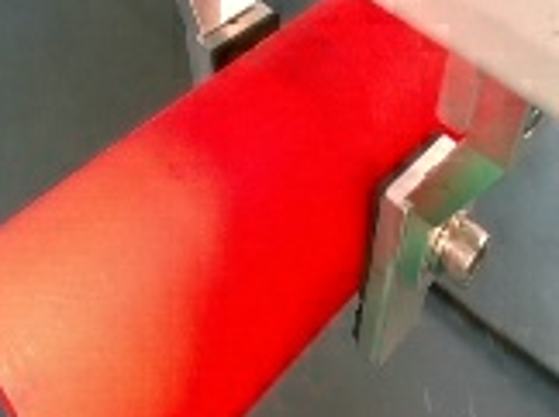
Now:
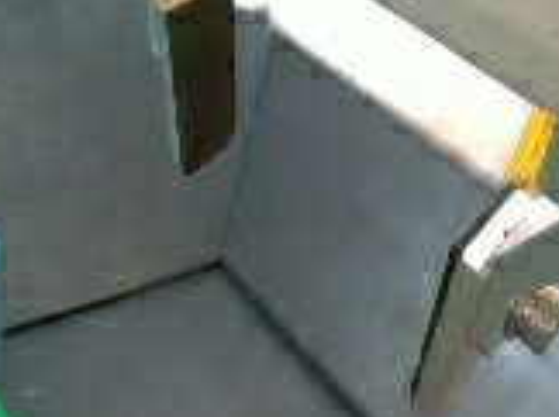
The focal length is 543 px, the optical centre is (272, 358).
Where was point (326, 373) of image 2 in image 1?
[547, 369]
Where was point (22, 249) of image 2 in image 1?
hidden
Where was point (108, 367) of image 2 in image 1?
out of view
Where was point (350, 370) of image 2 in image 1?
out of view
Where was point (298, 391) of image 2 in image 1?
out of view
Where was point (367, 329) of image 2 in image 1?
out of view
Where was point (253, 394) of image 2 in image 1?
out of view
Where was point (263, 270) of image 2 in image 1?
hidden
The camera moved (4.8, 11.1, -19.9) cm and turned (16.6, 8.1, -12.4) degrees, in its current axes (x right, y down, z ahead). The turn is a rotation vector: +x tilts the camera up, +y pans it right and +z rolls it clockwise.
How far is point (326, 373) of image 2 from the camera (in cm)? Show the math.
In image 1: (547, 369)
Lens distortion: small
Without the rotation = (547, 369) rotated by (-16.6, -8.1, 12.4) degrees = (445, 578)
Parallax in y = 578 - 373 = 205 px
Pixels from centre = 578 - 358 = 220 px
Depth = (focal length × move down - pixels from centre × move ahead) / parallax = (543 × 11.1 - 220 × (-19.9)) / 205 = (6027.3 - (-4378)) / 205 = 10405.3 / 205 = 50.8 cm
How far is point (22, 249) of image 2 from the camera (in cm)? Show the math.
In image 1: hidden, so can't triangulate
Depth by eye ≈ 43.1 cm
